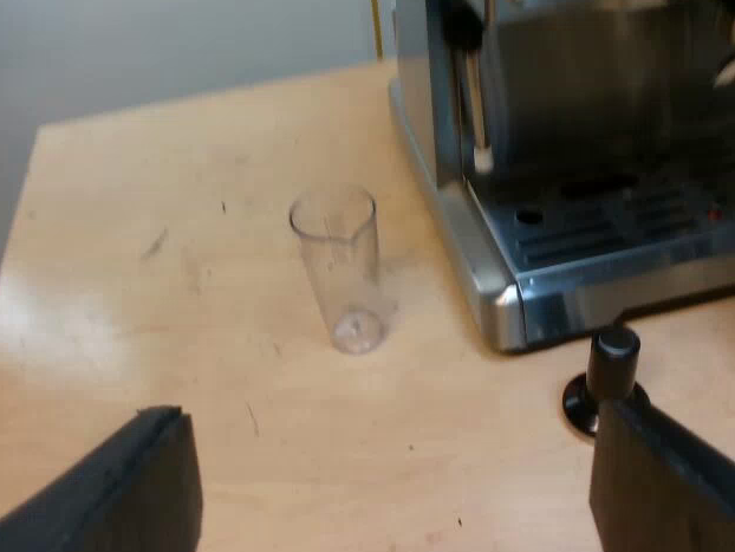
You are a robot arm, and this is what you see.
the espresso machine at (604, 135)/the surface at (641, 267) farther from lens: espresso machine at (604, 135)
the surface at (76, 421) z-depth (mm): 479
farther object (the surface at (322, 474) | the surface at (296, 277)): surface at (296, 277)
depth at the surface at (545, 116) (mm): 503
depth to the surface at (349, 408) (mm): 457
